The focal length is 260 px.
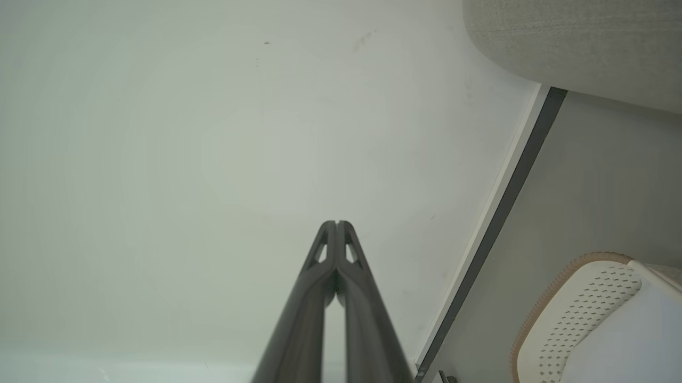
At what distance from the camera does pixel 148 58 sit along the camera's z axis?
446 mm

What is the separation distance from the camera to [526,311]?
57.9cm

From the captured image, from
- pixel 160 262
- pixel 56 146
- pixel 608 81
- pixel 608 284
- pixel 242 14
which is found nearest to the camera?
pixel 608 81

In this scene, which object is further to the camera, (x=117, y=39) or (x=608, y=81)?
(x=117, y=39)

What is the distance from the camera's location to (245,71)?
0.465 meters

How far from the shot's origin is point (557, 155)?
20.96 inches

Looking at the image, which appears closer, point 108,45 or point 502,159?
point 108,45

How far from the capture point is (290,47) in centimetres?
45.0

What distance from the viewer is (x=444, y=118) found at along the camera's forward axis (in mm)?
523

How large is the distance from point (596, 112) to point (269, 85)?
0.608 m

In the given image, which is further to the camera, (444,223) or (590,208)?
(444,223)

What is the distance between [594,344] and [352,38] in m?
0.621

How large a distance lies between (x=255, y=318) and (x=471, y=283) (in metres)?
0.659

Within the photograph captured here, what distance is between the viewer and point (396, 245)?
0.679m

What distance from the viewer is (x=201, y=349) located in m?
0.868

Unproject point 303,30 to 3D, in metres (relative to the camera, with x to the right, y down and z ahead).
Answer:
(-0.062, -0.313, 0.438)

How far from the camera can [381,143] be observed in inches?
21.37

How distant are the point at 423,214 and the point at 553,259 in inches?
11.01

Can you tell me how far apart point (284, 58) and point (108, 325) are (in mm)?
960

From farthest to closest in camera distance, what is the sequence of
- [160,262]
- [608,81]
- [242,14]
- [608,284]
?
[160,262] → [242,14] → [608,284] → [608,81]

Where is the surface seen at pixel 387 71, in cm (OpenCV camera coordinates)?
(8.9, -26.2, 47.5)

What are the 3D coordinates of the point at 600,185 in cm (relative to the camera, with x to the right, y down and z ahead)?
(46.7, -4.8, 44.1)

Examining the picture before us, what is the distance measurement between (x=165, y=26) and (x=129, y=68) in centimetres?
10.5
